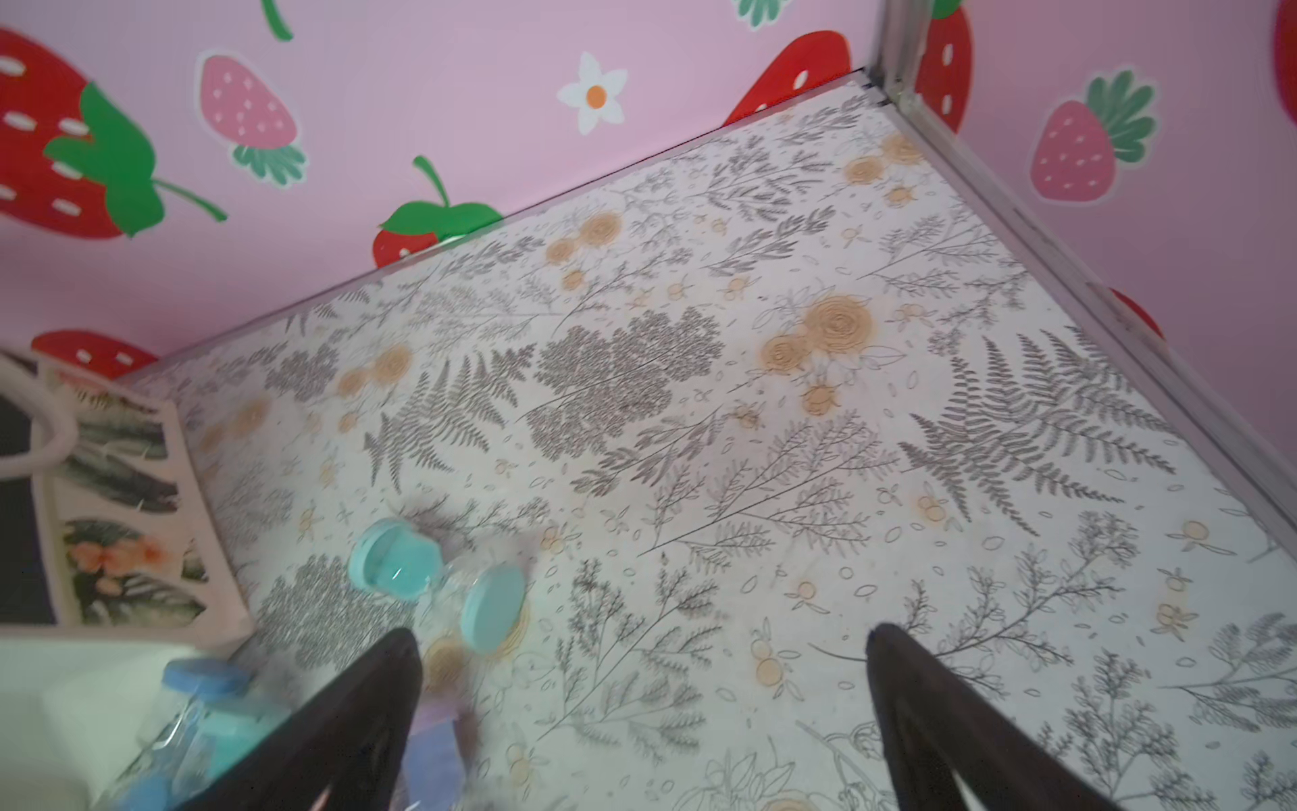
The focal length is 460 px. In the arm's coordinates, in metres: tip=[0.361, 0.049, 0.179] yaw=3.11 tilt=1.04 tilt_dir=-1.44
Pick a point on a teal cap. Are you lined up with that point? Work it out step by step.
Teal cap: pixel (493, 603)
Spot straight below the gripper: (725, 684)
Error right in the image: about -0.122 m
Error up in the image: about 0.035 m
Image right, in the arm's axes = (cos(yaw), sin(yaw)) = (cos(3.11), sin(3.11)) = (-1.000, 0.032)
Image up, in the arm's axes = (-sin(yaw), cos(yaw)) = (-0.032, -1.000)
Move = error right * image right + error up * image up = -0.122 * (-1.000, 0.032) + 0.035 * (-0.032, -1.000) = (0.121, -0.039) m
Target = tip + move = (0.361, 0.049) + (0.121, -0.039) = (0.482, 0.010) m
Length of the move = sqrt(0.121^2 + (-0.039)^2) = 0.127 m
Lined up (within 0.02 m)? 0.127 >= 0.02, so no
